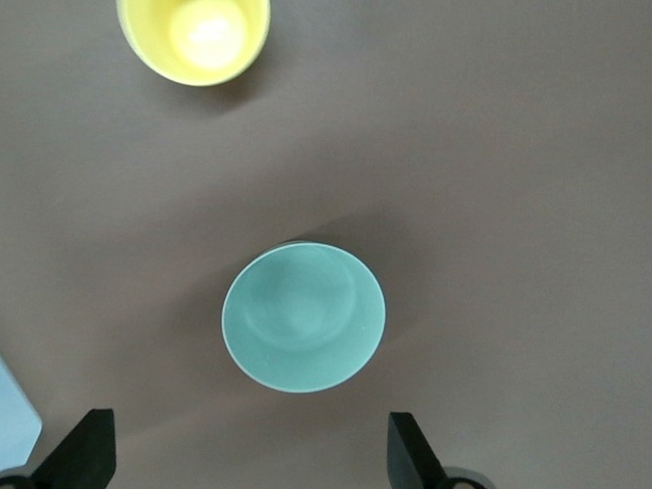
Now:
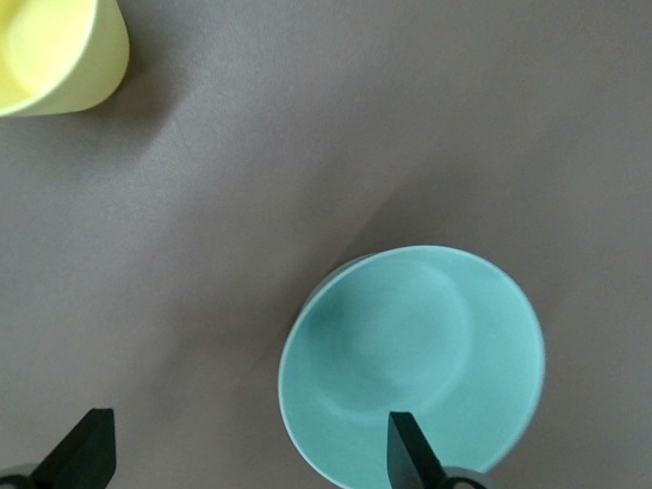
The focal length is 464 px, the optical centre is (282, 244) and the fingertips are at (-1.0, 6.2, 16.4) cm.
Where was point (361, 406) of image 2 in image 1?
[265, 328]
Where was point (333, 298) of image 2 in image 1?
[281, 256]
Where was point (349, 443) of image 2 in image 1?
[250, 345]
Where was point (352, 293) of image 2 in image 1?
[294, 260]
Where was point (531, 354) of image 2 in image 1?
[371, 343]
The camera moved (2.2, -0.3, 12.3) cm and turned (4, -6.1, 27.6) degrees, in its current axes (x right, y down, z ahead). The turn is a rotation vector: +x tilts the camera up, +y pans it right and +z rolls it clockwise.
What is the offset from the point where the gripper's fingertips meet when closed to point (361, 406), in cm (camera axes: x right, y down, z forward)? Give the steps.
Same point in image 1: (265, 328)
Lens distortion: small
With the camera's turn undone = (265, 328) rotated by (-4, 6.1, -27.6) degrees = (362, 348)
Disparity in y = 348 - 406 = -58 px
Pixels from centre = 348 - 244 = 104 px
Depth = (focal length · move down - pixels from centre · move ahead) / disparity = (464 · (-0.3) - 104 · 12.3) / (-58) = (-139.2 - 1279.2) / (-58) = -1418.4 / (-58) = 24.5 cm
Right of the camera = (x - centre x) · depth / focal length = (361 - 282) · 24.5 / 464 = 4.2 cm
Down from the camera = (y - centre y) · depth / focal length = (406 - 244) · 24.5 / 464 = 8.6 cm
From the fingertips = (right, down, depth) - fingertips = (4.2, 8.6, 24.5) - (-1.0, 6.2, 16.4) = (5.2, 2.4, 8.1) cm
Between the fingers? no
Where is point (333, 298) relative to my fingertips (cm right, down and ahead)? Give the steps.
Same point in image 1: (281, 256)
Lens distortion: small
With the camera's turn undone = (281, 256) rotated by (-4, 6.1, -27.6) degrees = (342, 275)
Disparity in y = 275 - 298 = -23 px
Pixels from centre = 275 - 244 = 31 px
Depth = (focal length · move down - pixels from centre · move ahead) / disparity = (464 · (-0.3) - 31 · 12.3) / (-23) = (-139.2 - 381.3) / (-23) = -520.5 / (-23) = 22.6 cm
Right of the camera = (x - centre x) · depth / focal length = (333 - 282) · 22.6 / 464 = 2.5 cm
Down from the camera = (y - centre y) · depth / focal length = (298 - 244) · 22.6 / 464 = 2.6 cm
From the fingertips = (right, down, depth) - fingertips = (2.5, 2.6, 22.6) - (-1.0, 6.2, 16.4) = (3.5, -3.6, 6.2) cm
Between the fingers? no
